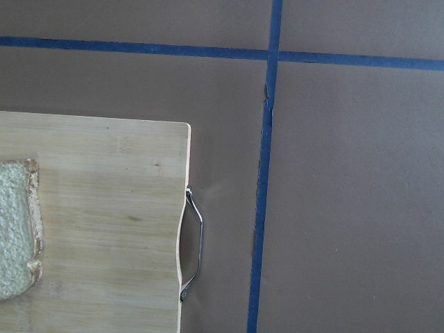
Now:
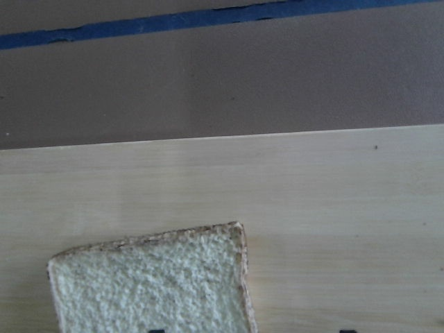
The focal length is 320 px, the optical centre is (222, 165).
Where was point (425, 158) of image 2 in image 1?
[131, 135]
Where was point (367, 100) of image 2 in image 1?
[114, 102]
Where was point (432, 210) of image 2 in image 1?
[131, 162]
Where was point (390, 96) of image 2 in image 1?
[126, 101]
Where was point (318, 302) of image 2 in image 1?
[72, 204]
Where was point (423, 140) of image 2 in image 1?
[131, 126]
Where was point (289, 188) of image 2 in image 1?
[63, 144]
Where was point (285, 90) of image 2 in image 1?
[73, 90]
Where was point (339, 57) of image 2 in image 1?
[102, 76]
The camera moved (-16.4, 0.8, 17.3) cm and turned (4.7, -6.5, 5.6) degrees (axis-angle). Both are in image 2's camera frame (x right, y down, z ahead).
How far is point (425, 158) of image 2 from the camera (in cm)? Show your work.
Match in image 1: (131, 135)
Lens distortion: small
With the camera's turn undone = (131, 135) rotated by (-4.7, 6.5, -5.6) degrees = (168, 169)
Disparity in x = 168 - 425 = -257 px
Pixels from centre = 168 - 222 = -54 px
Depth = (focal length · move right - pixels from centre · move ahead) / disparity = (320 · (-16.4) - (-54) · 17.3) / (-257) = (-5248 - (-934.2)) / (-257) = -4313.8 / (-257) = 16.8 cm
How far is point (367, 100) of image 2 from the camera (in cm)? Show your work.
Match in image 1: (114, 102)
Lens distortion: small
With the camera's turn undone = (114, 102) rotated by (-4.7, 6.5, -5.6) degrees = (150, 139)
Disparity in x = 150 - 367 = -217 px
Pixels from centre = 150 - 222 = -72 px
Depth = (focal length · move right - pixels from centre · move ahead) / disparity = (320 · (-16.4) - (-72) · 17.3) / (-217) = (-5248 - (-1245.6)) / (-217) = -4002.4 / (-217) = 18.4 cm
